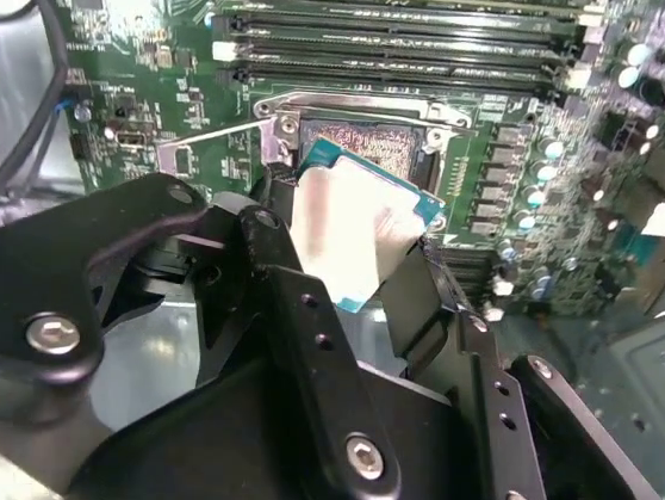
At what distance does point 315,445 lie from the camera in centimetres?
6.0

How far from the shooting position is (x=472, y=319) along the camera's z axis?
121mm

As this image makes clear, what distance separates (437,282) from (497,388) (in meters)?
0.045

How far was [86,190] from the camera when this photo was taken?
9.74 inches

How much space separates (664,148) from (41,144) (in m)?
0.316

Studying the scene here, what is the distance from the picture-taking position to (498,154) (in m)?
0.230

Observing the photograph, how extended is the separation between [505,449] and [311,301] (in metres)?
0.041

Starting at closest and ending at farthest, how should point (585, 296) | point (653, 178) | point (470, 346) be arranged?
point (470, 346), point (653, 178), point (585, 296)

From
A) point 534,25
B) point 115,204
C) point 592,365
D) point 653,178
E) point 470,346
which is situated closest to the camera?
point 115,204

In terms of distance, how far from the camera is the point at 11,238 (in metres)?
0.068

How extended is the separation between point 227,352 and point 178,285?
0.018 metres

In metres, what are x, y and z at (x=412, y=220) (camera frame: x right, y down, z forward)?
(0.024, -0.009, 0.145)

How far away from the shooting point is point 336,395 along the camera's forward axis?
68 mm

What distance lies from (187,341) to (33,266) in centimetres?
21.2

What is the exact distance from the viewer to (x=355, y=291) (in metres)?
0.160

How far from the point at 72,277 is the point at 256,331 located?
0.034m

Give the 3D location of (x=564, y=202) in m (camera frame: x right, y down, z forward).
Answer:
(0.122, -0.025, 0.253)

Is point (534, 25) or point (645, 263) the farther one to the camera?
point (645, 263)

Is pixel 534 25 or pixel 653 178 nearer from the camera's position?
pixel 534 25

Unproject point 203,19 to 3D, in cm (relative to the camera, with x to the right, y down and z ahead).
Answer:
(-5.5, -9.9, 20.0)

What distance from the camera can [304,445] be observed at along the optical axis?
6.3 cm

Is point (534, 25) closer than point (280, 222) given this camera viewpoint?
No

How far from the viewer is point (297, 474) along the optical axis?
0.063 metres
